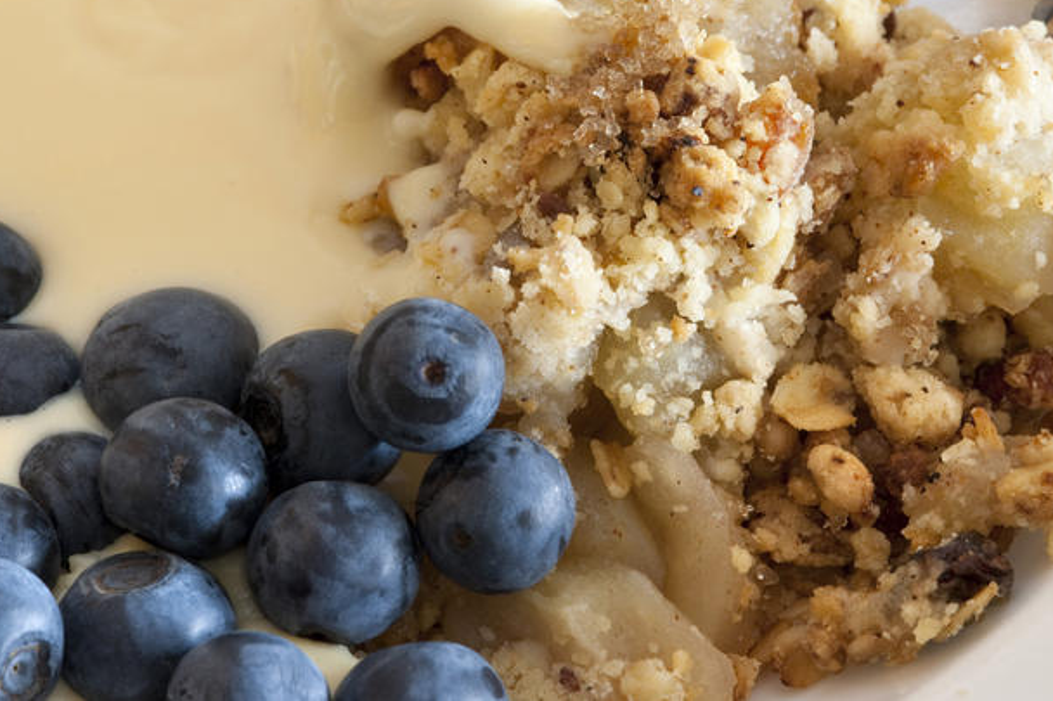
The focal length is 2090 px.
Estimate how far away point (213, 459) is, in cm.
17.8
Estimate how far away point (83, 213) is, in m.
0.20
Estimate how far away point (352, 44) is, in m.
0.21
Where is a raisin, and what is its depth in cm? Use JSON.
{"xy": [970, 566], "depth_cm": 18.2}
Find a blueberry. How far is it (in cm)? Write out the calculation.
Pixel: (167, 352)
Edges: (82, 373), (255, 333)
Size in pixels = sqrt((255 - 82)^2 + (373 - 333)^2) = 178 px
True size ≈ 1.6 cm
Depth = focal length * true size / size in pixels = 2090 * 1.6 / 178 = 18.8 cm
